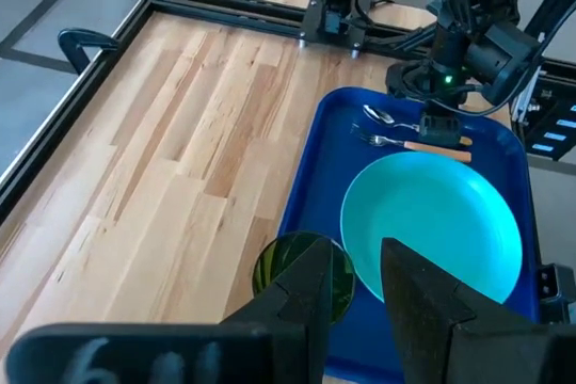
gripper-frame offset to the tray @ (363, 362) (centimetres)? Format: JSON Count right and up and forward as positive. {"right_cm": 3.1, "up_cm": -28.1, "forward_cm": 22.9}
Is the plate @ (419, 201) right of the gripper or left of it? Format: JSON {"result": "right"}
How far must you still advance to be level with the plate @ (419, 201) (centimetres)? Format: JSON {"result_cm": 40.3}
